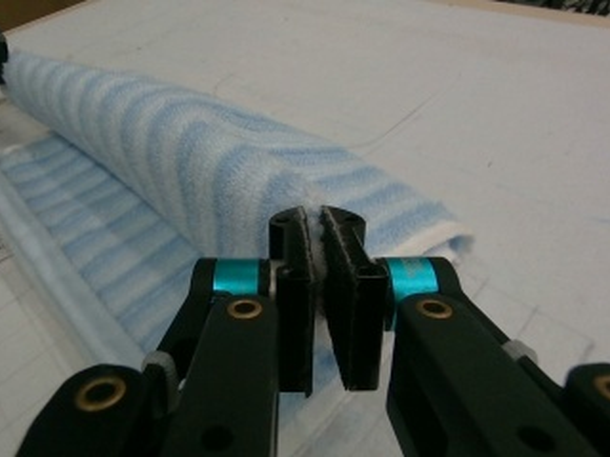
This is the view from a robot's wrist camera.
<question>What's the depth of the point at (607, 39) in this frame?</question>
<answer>~30.8 centimetres</answer>
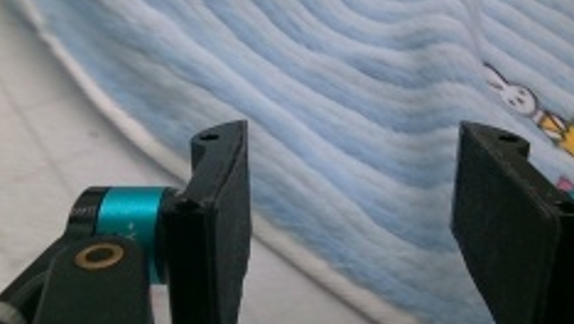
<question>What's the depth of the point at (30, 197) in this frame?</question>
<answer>~14.4 centimetres</answer>
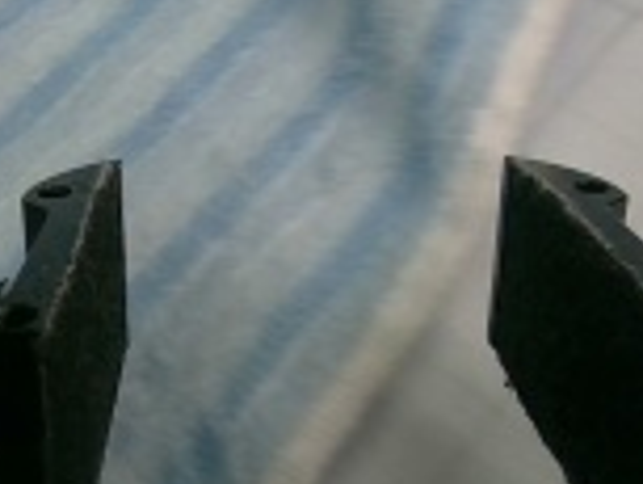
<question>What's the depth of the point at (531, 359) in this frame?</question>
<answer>~9.1 centimetres</answer>
